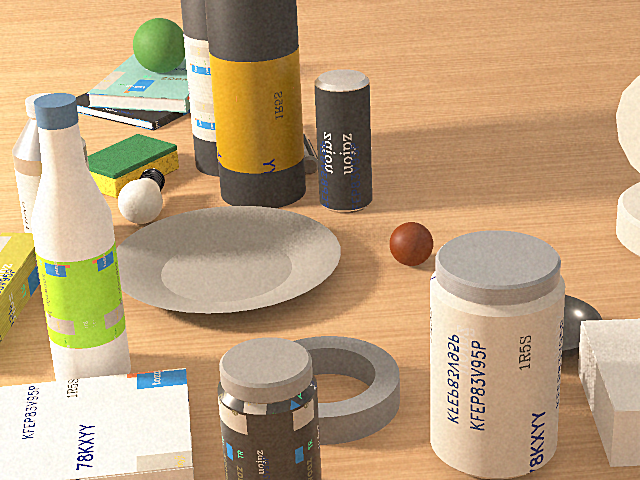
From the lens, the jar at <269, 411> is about 2.6 feet away.
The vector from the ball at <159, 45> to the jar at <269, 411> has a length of 2.7 feet.
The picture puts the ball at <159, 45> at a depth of 5.1 feet.
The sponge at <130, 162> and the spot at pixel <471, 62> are 1.7 feet apart.
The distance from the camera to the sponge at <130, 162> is 4.4 feet.
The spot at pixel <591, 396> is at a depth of 3.1 feet.
